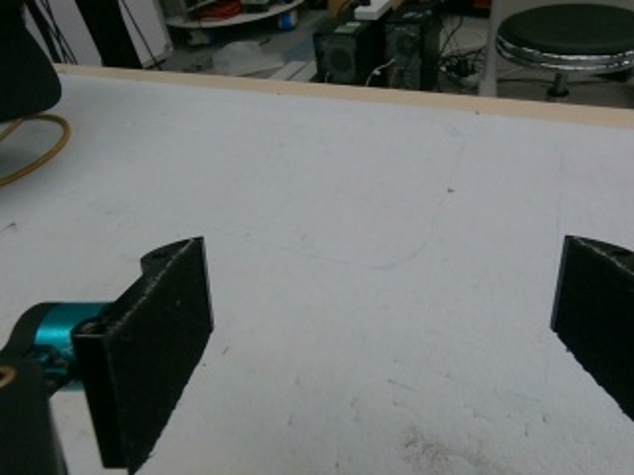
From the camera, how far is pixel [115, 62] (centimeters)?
138.0 centimeters
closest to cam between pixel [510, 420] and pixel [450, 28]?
pixel [510, 420]
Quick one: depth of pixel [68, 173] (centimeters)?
38.0 centimeters
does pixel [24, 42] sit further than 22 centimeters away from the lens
yes
